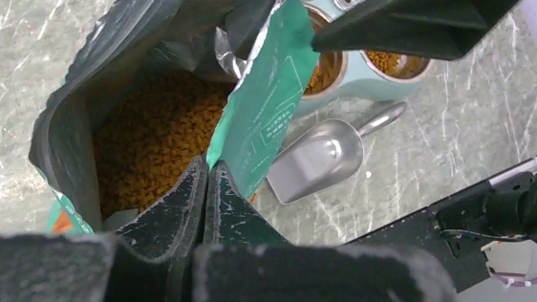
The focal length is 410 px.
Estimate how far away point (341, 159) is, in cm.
56.8
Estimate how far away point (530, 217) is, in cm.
51.3
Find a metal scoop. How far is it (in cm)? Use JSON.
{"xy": [318, 161], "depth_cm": 56.2}
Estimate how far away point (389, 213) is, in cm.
57.7
